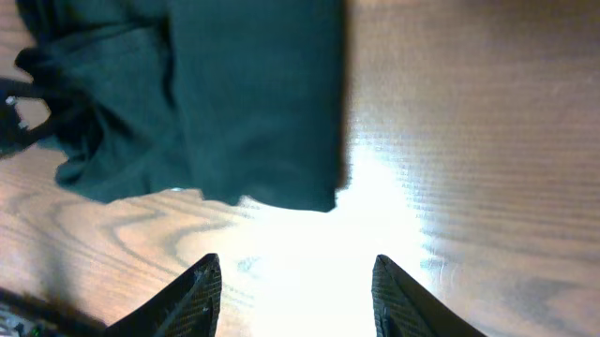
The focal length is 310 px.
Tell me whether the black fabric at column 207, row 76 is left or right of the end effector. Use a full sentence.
Horizontally, the black fabric at column 207, row 76 is offset from the gripper to the left.
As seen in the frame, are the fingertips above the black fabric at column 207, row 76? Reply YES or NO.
NO.
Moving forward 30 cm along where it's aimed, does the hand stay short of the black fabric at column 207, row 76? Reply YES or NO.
NO
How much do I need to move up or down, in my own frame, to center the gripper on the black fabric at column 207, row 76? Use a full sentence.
Seen from the wrist camera, the black fabric at column 207, row 76 sits off the gripper axis vertically, at 3.5 cm up.
